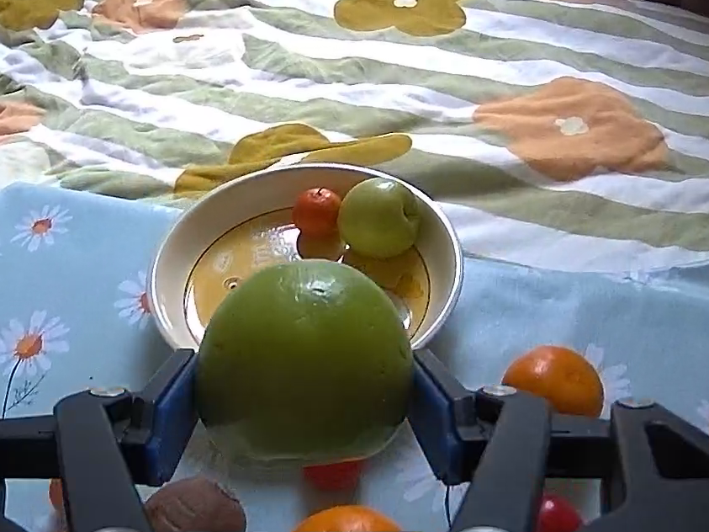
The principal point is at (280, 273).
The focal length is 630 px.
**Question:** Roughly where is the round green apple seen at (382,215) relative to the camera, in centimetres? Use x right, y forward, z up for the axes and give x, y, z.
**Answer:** (5.4, 40.1, -0.1)

